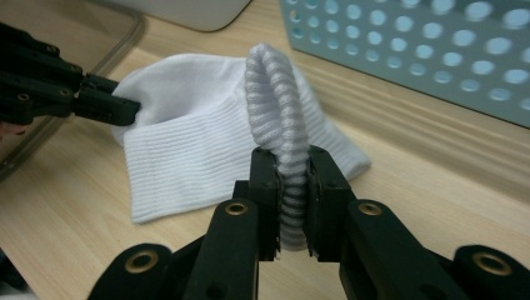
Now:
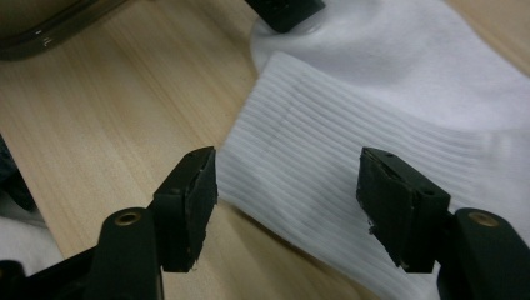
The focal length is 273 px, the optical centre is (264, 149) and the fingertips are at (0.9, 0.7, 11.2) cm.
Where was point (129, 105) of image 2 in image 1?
[71, 195]
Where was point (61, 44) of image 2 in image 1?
[20, 167]
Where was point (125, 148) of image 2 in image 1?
[77, 225]
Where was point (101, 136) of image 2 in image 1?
[59, 220]
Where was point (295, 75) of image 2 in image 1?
[140, 135]
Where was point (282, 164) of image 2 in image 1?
[166, 179]
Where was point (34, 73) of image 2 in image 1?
[8, 192]
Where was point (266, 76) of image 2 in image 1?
[127, 147]
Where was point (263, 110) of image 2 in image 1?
[138, 163]
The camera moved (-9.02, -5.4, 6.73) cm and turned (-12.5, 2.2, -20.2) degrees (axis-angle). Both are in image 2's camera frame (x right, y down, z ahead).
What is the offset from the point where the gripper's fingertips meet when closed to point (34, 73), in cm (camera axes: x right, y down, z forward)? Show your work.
Match in image 1: (8, 192)
Lens distortion: small
Corrected for the turn = (8, 192) rotated by (12.5, -2.2, 20.2) degrees = (-8, 35)
Disparity in x = -8 - 34 = -42 px
Pixels from centre = -8 - 264 = -272 px
Depth = (focal length * move right - pixels from centre * move ahead) / disparity = (273 * (-9.02) - (-272) * 6.73) / (-42) = (-2462.46 - (-1830.56)) / (-42) = -631.9 / (-42) = 15.0 cm
Right of the camera ≈ -12.8 cm
Down from the camera ≈ -4.3 cm
From the fingertips = (right, down, depth) - fingertips = (-12.8, -4.3, 15.0) - (0.9, 0.7, 11.2) = (-13.7, -5.0, 3.8) cm
Would closing now pinch that exact spot? no
